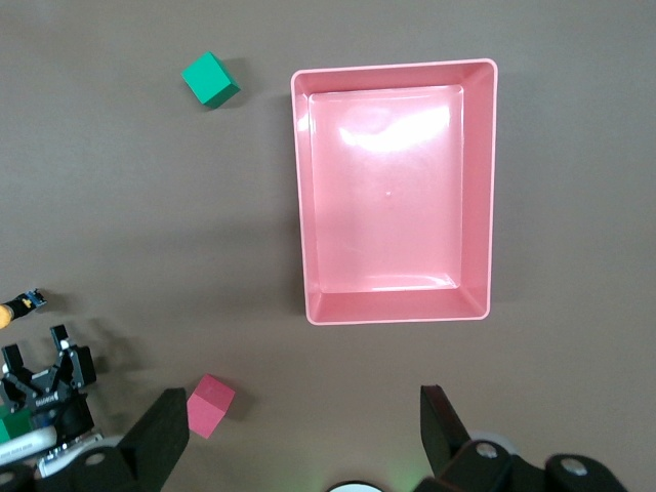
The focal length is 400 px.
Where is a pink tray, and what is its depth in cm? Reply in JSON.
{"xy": [395, 138], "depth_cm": 56.8}
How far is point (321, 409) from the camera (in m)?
0.67
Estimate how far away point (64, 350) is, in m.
0.56
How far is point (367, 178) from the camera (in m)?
0.58
